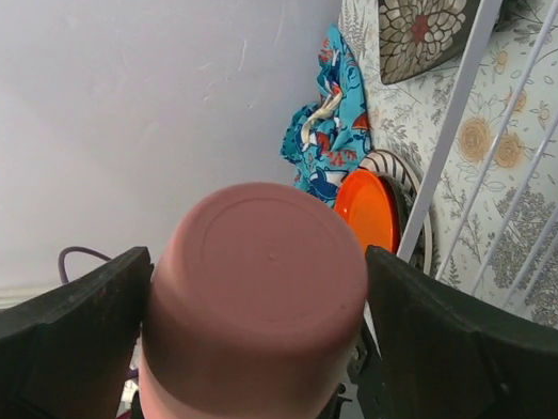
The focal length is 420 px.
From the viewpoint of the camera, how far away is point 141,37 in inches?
25.46

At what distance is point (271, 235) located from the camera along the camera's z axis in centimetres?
11.1

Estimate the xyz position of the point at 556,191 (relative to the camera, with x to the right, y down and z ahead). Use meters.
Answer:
(0.193, -0.012, 0.298)

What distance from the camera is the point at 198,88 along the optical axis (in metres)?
0.722

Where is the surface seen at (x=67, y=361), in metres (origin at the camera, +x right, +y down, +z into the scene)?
(-0.042, 0.030, 0.082)

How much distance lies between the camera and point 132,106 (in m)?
0.716

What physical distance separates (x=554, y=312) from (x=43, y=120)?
75.4cm

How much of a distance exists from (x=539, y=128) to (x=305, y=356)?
0.960 feet

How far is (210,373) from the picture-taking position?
0.101 meters

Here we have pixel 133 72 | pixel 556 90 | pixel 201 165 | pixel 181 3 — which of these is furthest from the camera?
pixel 201 165

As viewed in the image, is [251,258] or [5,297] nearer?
[251,258]

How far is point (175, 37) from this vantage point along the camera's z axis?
0.658 metres

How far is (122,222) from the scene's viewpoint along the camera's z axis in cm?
87.5

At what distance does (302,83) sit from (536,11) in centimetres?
48.3

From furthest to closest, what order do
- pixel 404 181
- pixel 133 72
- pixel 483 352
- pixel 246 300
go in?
pixel 133 72 > pixel 404 181 > pixel 246 300 > pixel 483 352

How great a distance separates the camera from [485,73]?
1.165 ft

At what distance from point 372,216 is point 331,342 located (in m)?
0.425

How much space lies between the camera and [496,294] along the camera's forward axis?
1.182 ft

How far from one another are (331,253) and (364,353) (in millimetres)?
571

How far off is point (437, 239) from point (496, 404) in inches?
15.47

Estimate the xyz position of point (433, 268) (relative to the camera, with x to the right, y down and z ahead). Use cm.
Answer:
(16.2, 6.2, 44.9)

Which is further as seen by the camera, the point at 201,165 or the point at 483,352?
the point at 201,165

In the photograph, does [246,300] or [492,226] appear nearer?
[246,300]
